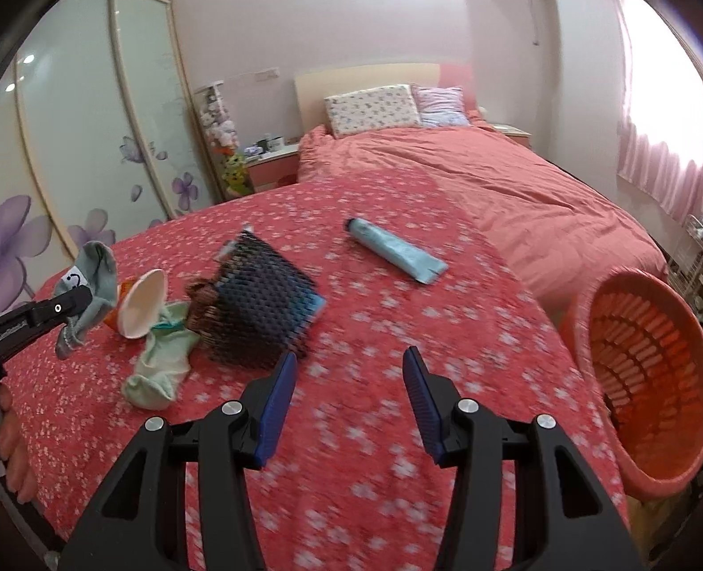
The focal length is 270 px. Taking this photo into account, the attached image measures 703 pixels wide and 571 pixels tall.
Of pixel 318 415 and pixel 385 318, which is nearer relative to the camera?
pixel 318 415

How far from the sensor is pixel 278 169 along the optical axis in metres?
1.822

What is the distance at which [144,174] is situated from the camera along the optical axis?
1.161 metres

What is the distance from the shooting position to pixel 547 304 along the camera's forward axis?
0.533 metres

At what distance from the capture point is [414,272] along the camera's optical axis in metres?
0.234

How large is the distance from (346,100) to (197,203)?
1.348 metres

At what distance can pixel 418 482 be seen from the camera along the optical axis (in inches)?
4.69

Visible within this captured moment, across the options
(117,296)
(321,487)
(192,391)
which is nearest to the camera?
(321,487)

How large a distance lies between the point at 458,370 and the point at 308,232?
23.4cm

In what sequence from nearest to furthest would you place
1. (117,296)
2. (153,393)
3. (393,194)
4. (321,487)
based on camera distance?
(321,487) → (153,393) → (117,296) → (393,194)

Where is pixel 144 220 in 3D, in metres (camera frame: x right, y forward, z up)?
(-1.162, 1.189, 0.367)

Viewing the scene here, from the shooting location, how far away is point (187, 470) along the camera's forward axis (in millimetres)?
130

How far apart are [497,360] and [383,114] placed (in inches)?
79.22

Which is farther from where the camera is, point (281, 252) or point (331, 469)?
point (281, 252)

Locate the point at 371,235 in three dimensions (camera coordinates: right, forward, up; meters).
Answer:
(0.020, 0.268, 0.050)

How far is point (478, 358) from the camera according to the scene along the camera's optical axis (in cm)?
17.1

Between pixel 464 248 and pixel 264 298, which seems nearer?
pixel 264 298

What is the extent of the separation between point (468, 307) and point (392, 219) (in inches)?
6.09

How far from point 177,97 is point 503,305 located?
2365 millimetres

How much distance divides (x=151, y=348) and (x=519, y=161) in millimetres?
1607

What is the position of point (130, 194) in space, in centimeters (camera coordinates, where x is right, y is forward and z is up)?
(-118.6, 105.2, 48.8)

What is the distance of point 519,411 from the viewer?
137 mm

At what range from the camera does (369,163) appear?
125.6cm
